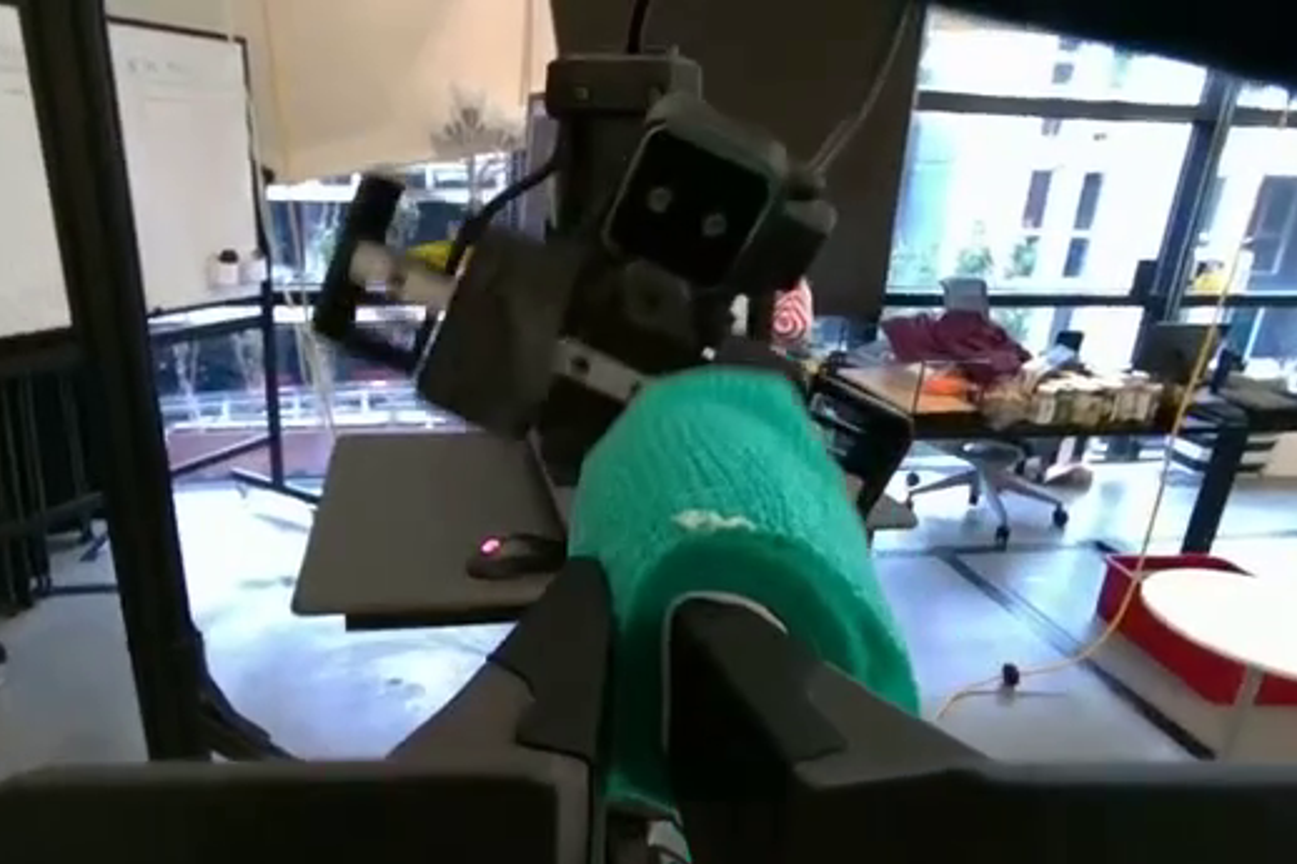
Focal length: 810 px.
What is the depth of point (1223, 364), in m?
2.439
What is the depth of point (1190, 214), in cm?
335.3
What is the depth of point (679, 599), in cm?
9.2
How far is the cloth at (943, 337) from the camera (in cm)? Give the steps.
Physical span ≈ 39.8 cm
Edges: (882, 320), (1024, 361)
Span in pixels = √((1024 - 882)² + (361 - 320)²) = 148 px
Distance from the camera = focal length · physical span / span in pixels = 810 · 39.8 / 148 = 217.8 cm
